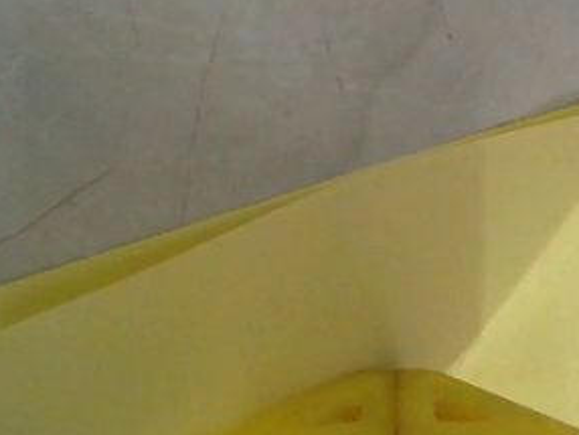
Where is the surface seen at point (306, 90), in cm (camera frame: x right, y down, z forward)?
(0.2, -1.2, 7.3)

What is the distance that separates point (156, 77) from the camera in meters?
0.066

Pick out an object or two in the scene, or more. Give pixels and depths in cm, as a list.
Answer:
- sheet (363, 276): 8.5 cm

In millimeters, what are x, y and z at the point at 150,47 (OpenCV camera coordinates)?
(-11, -14, 64)

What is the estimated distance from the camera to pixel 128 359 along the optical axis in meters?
0.076

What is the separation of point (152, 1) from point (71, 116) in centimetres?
1.1

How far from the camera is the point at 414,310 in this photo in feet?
0.298

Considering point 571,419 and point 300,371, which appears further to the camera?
point 571,419

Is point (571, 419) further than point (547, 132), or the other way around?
point (571, 419)

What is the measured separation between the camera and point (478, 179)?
0.087m

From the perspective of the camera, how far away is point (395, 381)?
0.089 m

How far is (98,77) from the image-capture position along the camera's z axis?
6.3 cm

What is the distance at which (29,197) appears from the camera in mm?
65

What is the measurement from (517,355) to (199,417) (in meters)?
0.044

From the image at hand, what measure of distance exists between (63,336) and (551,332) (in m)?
0.064

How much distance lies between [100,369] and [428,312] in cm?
3.7

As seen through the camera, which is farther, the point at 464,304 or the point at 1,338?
the point at 464,304

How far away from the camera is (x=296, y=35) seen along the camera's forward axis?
70mm
